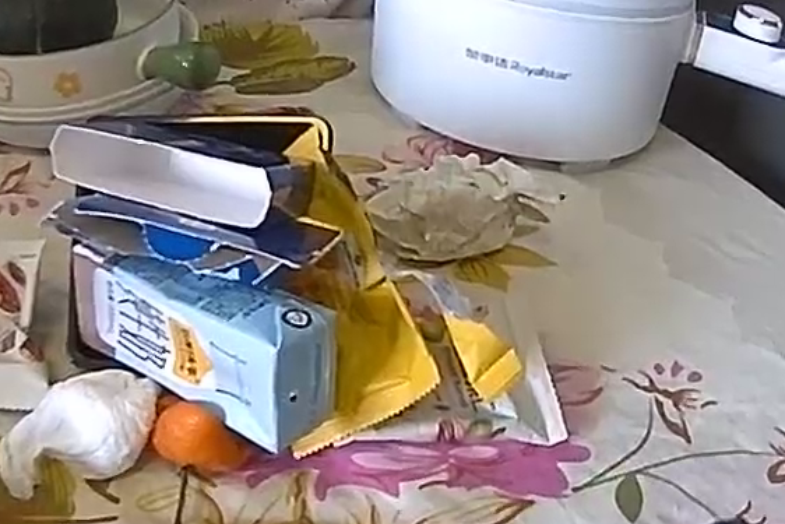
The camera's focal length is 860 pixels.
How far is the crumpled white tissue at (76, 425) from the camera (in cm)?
33.9
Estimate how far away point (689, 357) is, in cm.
41.0
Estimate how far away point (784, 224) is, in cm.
51.9
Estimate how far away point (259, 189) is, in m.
0.303
